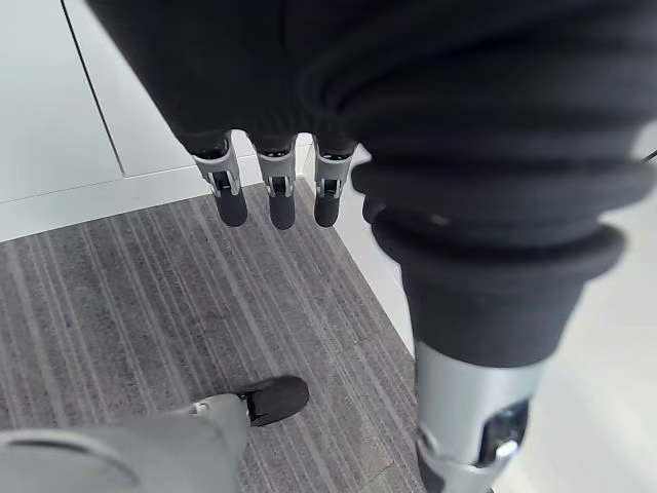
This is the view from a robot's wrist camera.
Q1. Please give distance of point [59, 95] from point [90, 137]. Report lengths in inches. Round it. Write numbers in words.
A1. Three inches.

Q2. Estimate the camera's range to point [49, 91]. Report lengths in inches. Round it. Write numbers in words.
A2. Fourteen inches.

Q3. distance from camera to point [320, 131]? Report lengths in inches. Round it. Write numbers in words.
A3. Three inches.

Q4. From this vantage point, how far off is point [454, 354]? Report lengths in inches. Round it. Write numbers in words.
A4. Three inches.

